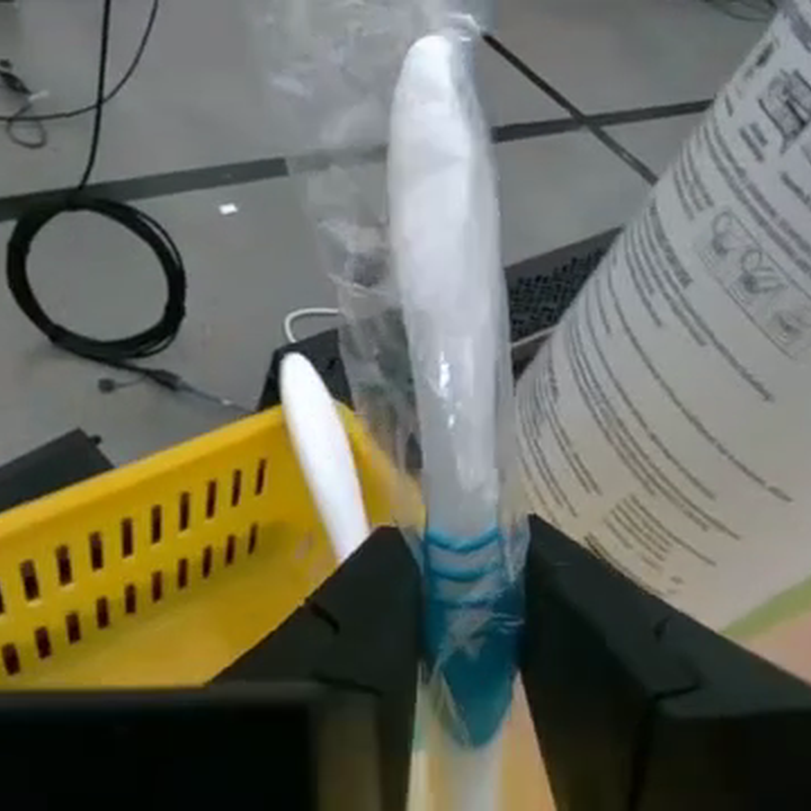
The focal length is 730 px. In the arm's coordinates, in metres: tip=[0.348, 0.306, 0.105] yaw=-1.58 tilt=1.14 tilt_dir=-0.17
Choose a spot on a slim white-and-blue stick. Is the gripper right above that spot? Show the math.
Slim white-and-blue stick: at (440, 339)
Where the gripper would land: (463, 539)
Error right in the picture ≈ -0.014 m
Error up in the picture ≈ 0.010 m
Picture right, in the arm's axes = (cos(yaw), sin(yaw)) = (cos(-1.58), sin(-1.58)) = (-0.009, -1.000)
Picture up, in the arm's axes = (-sin(yaw), cos(yaw)) = (1.000, -0.009)
Move = error right × picture right + error up × picture up = -0.014 × (-0.009, -1.000) + 0.010 × (1.000, -0.009) = (0.010, 0.014) m
Goal = tip + move = (0.348, 0.306) + (0.010, 0.014) = (0.358, 0.320) m
Length of the move = √(0.010² + 0.014²) = 0.017 m
Lined up (within 0.02 m)? 0.017 < 0.02, so yes
